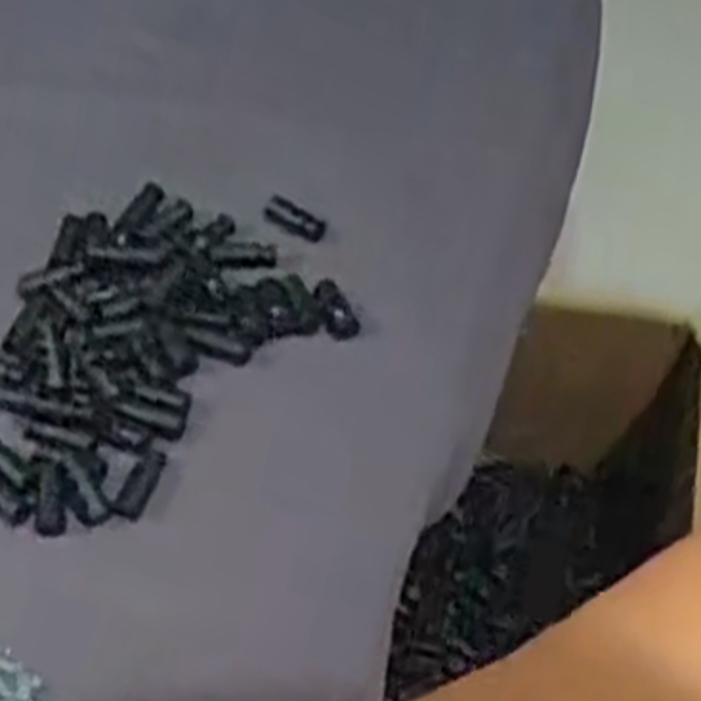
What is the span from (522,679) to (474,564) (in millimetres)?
242

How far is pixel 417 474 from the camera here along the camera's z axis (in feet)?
1.629

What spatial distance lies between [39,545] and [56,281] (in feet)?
0.366

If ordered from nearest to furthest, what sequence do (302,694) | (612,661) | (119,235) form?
(612,661) → (302,694) → (119,235)

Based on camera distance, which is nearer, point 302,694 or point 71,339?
point 302,694

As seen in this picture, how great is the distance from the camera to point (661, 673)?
0.320m

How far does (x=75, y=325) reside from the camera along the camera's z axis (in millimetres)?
518

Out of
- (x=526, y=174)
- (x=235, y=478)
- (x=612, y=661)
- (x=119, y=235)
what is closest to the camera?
(x=612, y=661)

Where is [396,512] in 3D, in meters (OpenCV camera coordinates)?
(0.016, 0.055, 0.477)

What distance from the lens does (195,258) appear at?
54.0 cm

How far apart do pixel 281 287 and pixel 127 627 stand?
0.150m

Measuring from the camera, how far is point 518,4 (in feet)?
2.293

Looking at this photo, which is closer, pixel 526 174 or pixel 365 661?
pixel 365 661

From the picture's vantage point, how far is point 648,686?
31.8 cm

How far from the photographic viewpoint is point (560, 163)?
2.686 ft

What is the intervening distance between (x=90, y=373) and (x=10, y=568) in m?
0.076

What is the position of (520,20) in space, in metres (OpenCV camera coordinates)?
(0.085, -0.163, 0.720)

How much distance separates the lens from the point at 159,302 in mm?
524

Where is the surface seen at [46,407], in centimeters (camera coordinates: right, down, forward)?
(-10.3, 2.0, 49.1)

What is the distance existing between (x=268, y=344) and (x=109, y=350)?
5.6cm

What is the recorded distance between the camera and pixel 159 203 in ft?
1.819

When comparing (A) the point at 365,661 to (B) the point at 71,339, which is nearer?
(A) the point at 365,661

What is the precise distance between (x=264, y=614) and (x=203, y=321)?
0.124m
